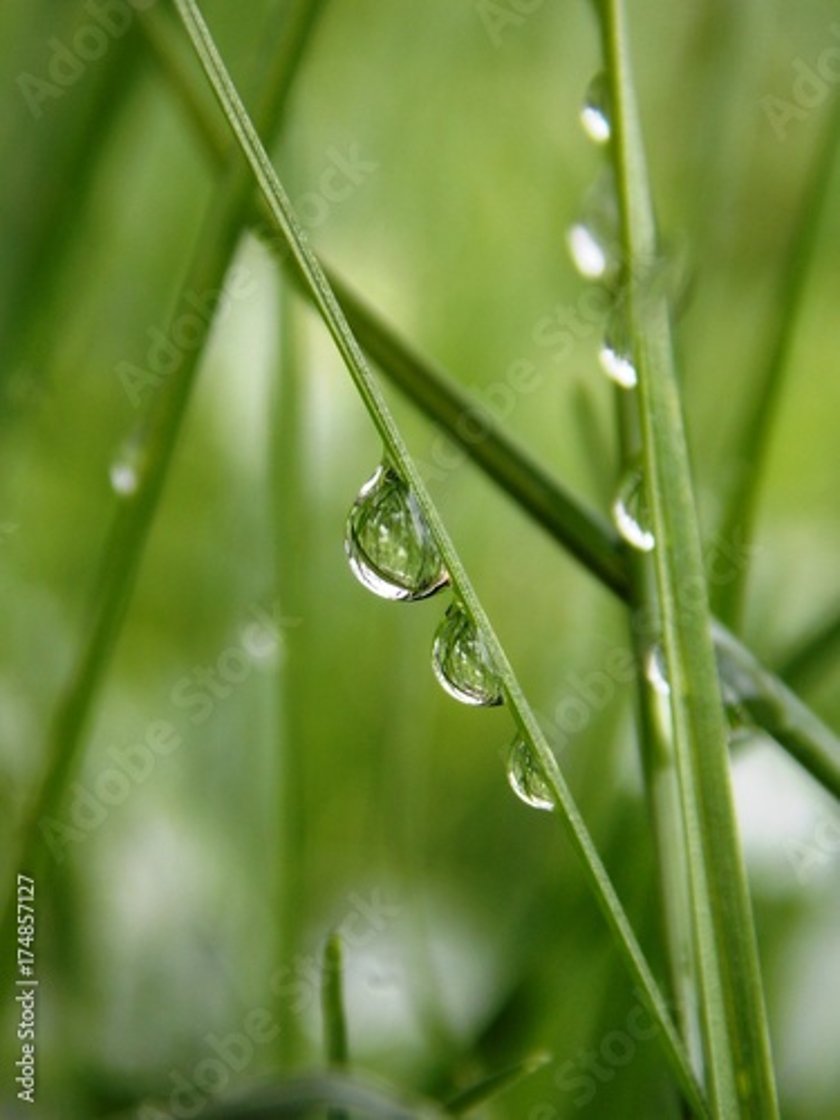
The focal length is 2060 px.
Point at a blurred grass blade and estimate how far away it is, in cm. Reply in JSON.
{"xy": [489, 444], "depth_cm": 6.4}
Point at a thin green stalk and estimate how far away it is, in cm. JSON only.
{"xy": [292, 661], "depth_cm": 8.3}
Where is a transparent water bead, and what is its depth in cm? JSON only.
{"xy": [393, 540], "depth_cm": 5.9}
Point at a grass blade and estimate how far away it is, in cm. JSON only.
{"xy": [334, 1002], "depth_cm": 6.1}
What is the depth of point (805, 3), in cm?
12.5
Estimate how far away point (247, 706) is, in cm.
9.7
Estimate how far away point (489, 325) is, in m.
0.109
